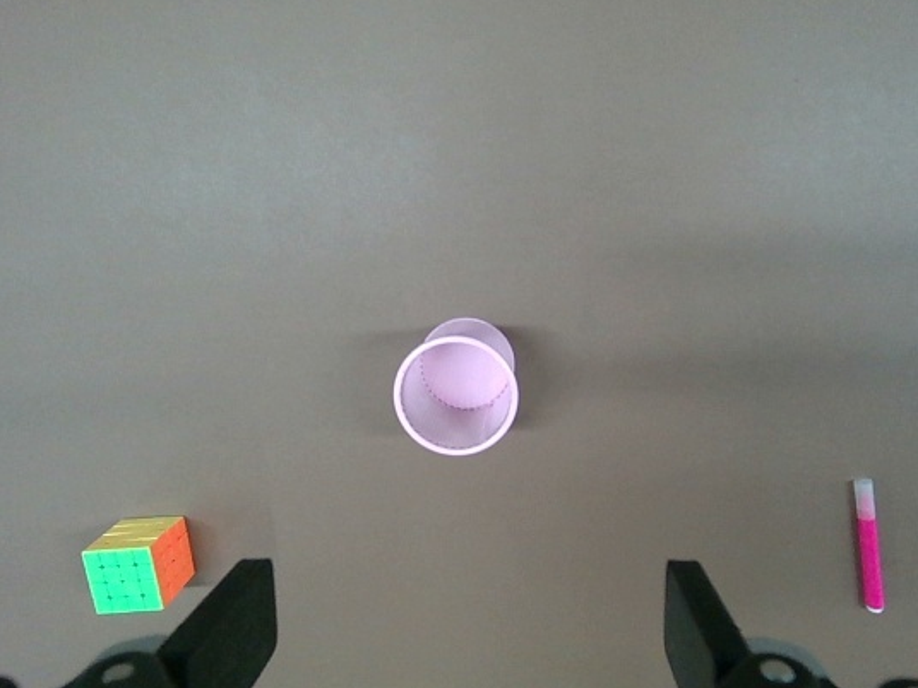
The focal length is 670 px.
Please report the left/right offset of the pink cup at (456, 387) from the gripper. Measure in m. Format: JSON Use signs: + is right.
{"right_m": -0.039}
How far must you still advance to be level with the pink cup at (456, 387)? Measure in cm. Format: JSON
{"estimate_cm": 41.2}
